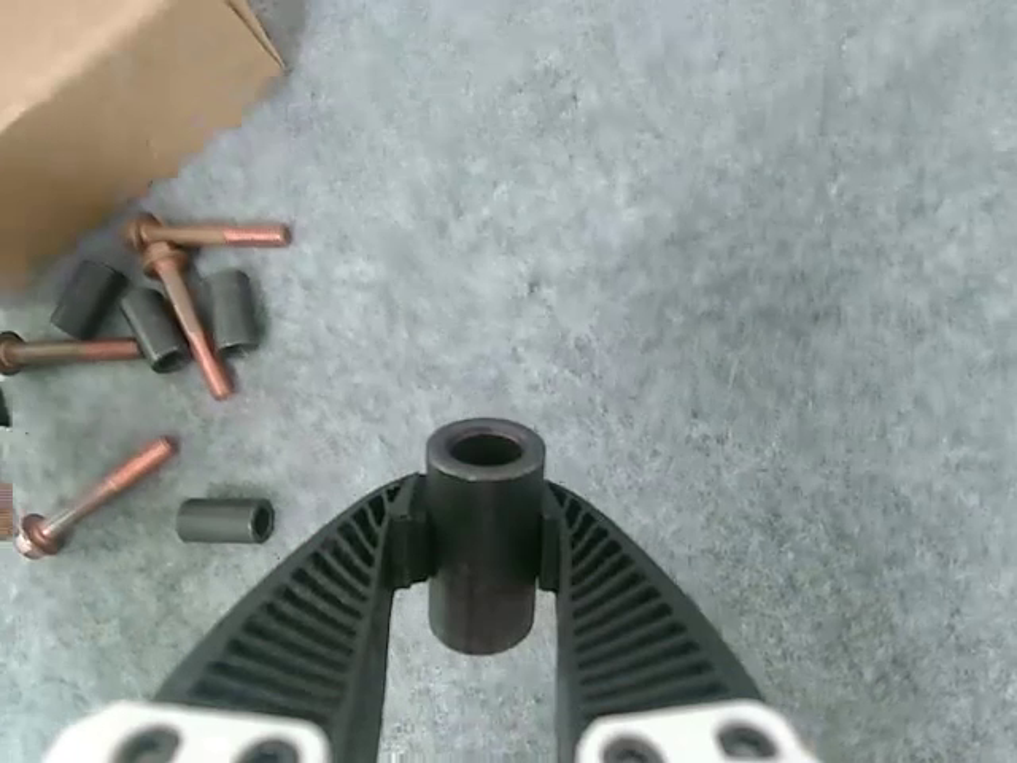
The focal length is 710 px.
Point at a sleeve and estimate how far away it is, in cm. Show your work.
Location: (485, 565)
Edge pixels: (483, 418), (483, 654)
Size in pixels = 654 - 418 = 236 px
Actual size ≈ 4.3 cm
Distance = focal length · actual size / size in pixels = 710 · 4.3 / 236 = 12.9 cm
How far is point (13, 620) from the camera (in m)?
0.308
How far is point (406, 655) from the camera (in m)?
0.272
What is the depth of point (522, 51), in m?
0.315
